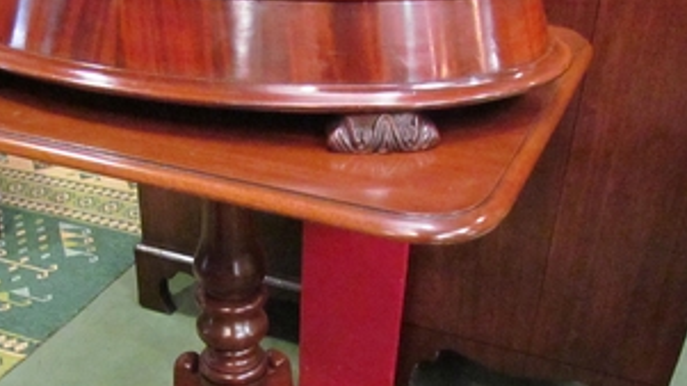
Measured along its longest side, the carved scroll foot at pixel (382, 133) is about 8.9 centimeters.
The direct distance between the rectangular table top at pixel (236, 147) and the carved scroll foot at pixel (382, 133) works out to 11.9 centimeters.
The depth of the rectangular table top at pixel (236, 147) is 94.0 centimeters.
